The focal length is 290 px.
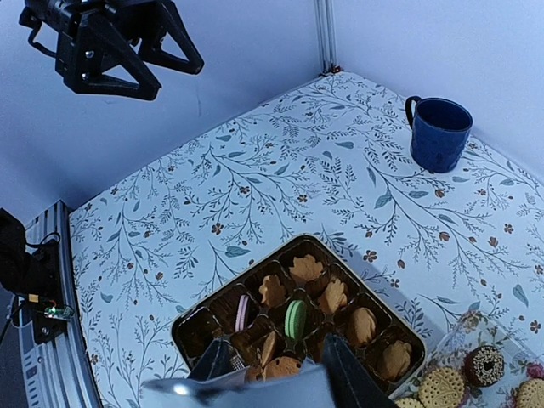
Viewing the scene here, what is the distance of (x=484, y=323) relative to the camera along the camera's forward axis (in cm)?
23.7

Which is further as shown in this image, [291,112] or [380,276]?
[291,112]

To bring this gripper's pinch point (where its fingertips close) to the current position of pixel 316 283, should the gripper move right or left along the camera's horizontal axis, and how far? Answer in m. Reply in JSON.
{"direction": "right", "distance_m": 0.042}

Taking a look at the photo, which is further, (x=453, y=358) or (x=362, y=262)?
(x=362, y=262)

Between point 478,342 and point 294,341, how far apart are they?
0.204 metres

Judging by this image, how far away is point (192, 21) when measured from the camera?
1.535 feet

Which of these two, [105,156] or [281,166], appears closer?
[281,166]

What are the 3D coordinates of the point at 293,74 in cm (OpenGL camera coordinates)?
(5.1, 31.6, -67.0)

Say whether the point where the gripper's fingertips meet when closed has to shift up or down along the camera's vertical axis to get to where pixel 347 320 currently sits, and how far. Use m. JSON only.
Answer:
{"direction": "down", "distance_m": 0.061}

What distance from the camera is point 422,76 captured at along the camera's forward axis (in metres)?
0.484

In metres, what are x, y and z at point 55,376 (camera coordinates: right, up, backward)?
(-0.301, -0.241, -0.272)

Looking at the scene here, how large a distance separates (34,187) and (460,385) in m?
0.764

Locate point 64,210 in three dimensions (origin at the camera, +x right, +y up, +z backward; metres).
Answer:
(-0.446, -0.018, -0.508)

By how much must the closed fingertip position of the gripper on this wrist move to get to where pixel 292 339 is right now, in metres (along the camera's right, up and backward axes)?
(0.017, -0.073, -0.150)

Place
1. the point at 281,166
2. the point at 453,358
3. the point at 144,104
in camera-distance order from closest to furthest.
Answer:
the point at 453,358 < the point at 281,166 < the point at 144,104

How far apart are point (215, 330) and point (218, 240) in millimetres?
141

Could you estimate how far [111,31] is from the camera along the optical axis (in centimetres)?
16.0

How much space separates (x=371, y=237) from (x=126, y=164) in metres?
0.513

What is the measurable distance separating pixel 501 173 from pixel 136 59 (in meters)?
0.512

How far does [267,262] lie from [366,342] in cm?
12.7

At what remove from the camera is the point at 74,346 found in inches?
11.89

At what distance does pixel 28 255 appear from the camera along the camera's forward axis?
1.087 feet

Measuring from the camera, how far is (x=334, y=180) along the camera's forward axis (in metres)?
0.419

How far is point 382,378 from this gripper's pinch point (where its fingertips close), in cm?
17.6

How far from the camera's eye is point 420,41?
44.0 cm

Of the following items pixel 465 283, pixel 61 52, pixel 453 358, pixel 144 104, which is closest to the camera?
pixel 61 52

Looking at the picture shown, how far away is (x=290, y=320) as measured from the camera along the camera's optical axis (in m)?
0.250
